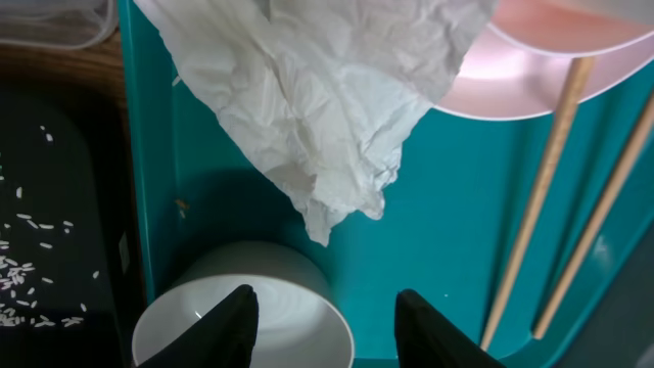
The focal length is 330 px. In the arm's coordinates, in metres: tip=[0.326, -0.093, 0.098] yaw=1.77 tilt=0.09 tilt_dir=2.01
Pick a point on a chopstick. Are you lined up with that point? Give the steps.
Chopstick: pixel (582, 64)
Going straight down, the gripper lands at: (313, 185)
Error right in the image: about 0.115 m
Error up in the image: about 0.058 m
Image right, in the arm's axes = (cos(yaw), sin(yaw)) = (cos(1.77), sin(1.77)) = (-0.198, 0.980)
Image up, in the arm's axes = (-sin(yaw), cos(yaw)) = (-0.980, -0.198)
Move = error right * image right + error up * image up = 0.115 * (-0.198, 0.980) + 0.058 * (-0.980, -0.198) = (-0.080, 0.101) m
New position = tip + move = (0.326, -0.093) + (-0.080, 0.101) = (0.246, 0.008) m
Distance to move = sqrt((-0.080)^2 + 0.101^2) = 0.129 m
Lined up (within 0.02 m)? 0.129 >= 0.02, so no
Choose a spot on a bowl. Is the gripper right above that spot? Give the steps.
Bowl: pixel (305, 338)
Going straight down, the gripper lands at: (313, 185)
Error right in the image: about -0.007 m
Error up in the image: about -0.120 m
Image right, in the arm's axes = (cos(yaw), sin(yaw)) = (cos(1.77), sin(1.77)) = (-0.198, 0.980)
Image up, in the arm's axes = (-sin(yaw), cos(yaw)) = (-0.980, -0.198)
Move = error right * image right + error up * image up = -0.007 * (-0.198, 0.980) + (-0.120) * (-0.980, -0.198) = (0.119, 0.017) m
New position = tip + move = (0.326, -0.093) + (0.119, 0.017) = (0.445, -0.076) m
Distance to move = sqrt(0.119^2 + 0.017^2) = 0.120 m
Lined up (within 0.02 m)? 0.120 >= 0.02, so no
